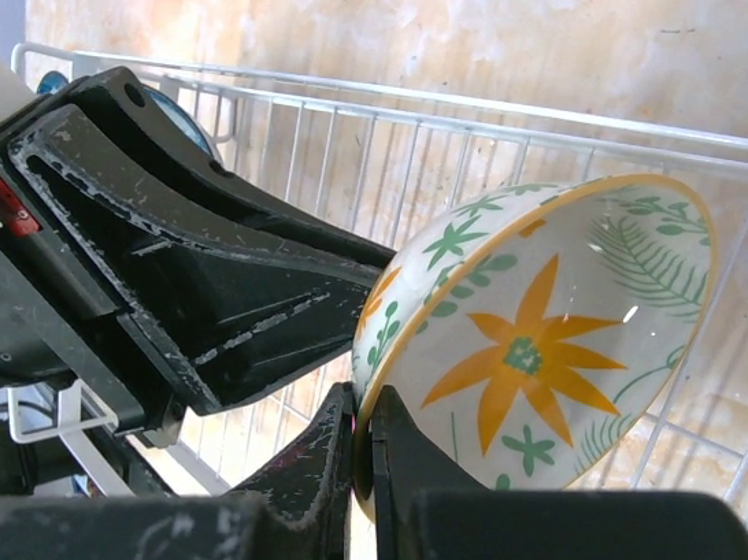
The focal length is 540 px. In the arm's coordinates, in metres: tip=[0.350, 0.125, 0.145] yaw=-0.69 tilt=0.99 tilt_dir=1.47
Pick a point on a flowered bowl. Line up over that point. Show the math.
Flowered bowl: at (526, 326)
Going straight down, the gripper lands at: (415, 378)
Offset right in the image: about 0.019 m
Offset up in the image: about 0.015 m
Image right, in the arm's axes = (cos(yaw), sin(yaw)) = (cos(-0.69), sin(-0.69)) = (0.771, -0.637)
Image up, in the arm's axes = (-sin(yaw), cos(yaw)) = (0.637, 0.771)
Move = offset right * image right + offset up * image up = 0.019 * (0.771, -0.637) + 0.015 * (0.637, 0.771) = (0.024, -0.001) m
New position = tip + move = (0.350, 0.125) + (0.024, -0.001) = (0.374, 0.124) m
Length of the move = sqrt(0.024^2 + (-0.001)^2) = 0.024 m
Already lined up (within 0.02 m)? 0.024 >= 0.02, so no
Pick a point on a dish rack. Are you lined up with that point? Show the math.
Dish rack: at (374, 159)
Going straight down, the gripper lands at: (415, 378)
Offset right in the image: about -0.111 m
Offset up in the image: about 0.095 m
Image right, in the arm's axes = (cos(yaw), sin(yaw)) = (cos(-0.69), sin(-0.69)) = (0.771, -0.637)
Image up, in the arm's axes = (-sin(yaw), cos(yaw)) = (0.637, 0.771)
Move = offset right * image right + offset up * image up = -0.111 * (0.771, -0.637) + 0.095 * (0.637, 0.771) = (-0.025, 0.144) m
New position = tip + move = (0.350, 0.125) + (-0.025, 0.144) = (0.325, 0.269) m
Length of the move = sqrt((-0.025)^2 + 0.144^2) = 0.146 m
Lined up (within 0.02 m)? 0.146 >= 0.02, so no
